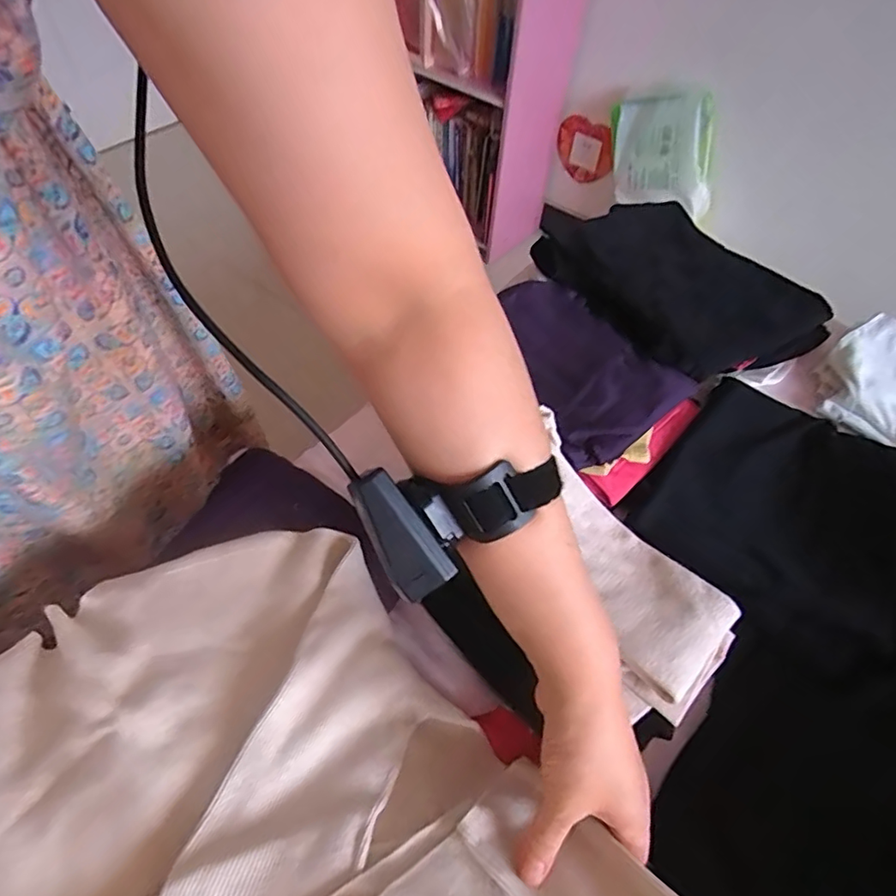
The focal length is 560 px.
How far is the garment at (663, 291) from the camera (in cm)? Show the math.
Endpoints: (546, 208), (786, 360)
Actual size ≈ 37.4 cm
Size in the image = √((786 - 546)² + (360 - 208)²) = 284 px
Depth = focal length × actual size / size in the image = 560 × 37.4 / 284 = 73.7 cm
